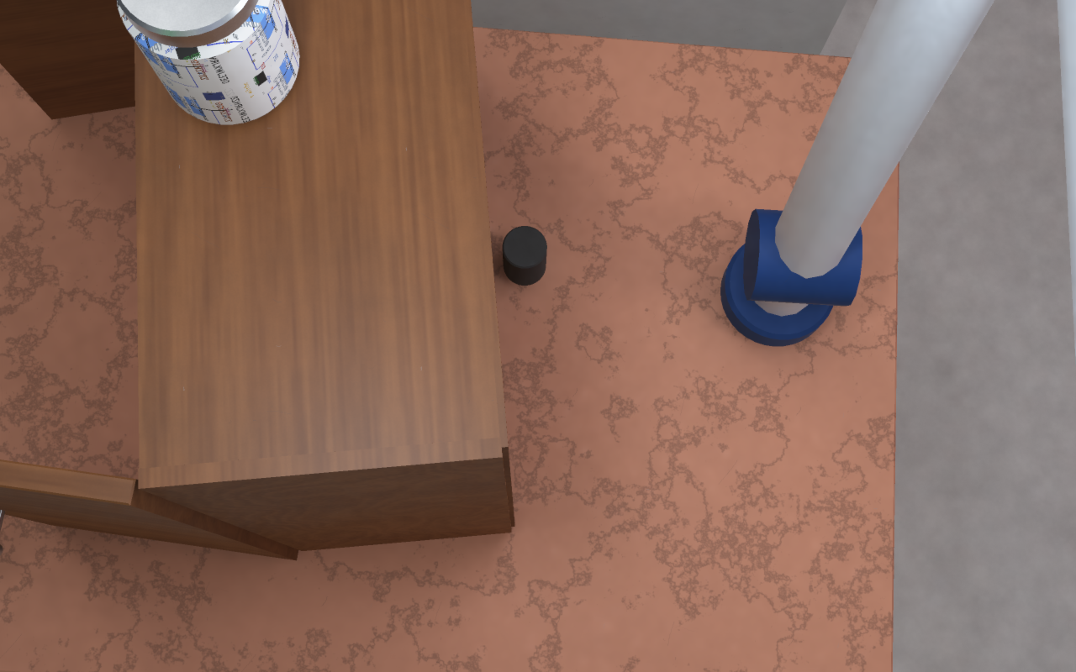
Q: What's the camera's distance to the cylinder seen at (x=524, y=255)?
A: The cylinder seen at (x=524, y=255) sits about 1108 mm away.
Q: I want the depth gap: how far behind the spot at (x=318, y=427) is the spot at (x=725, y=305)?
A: My estimate is 498 mm.
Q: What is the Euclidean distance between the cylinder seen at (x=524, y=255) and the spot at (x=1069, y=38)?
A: 642 mm or so.
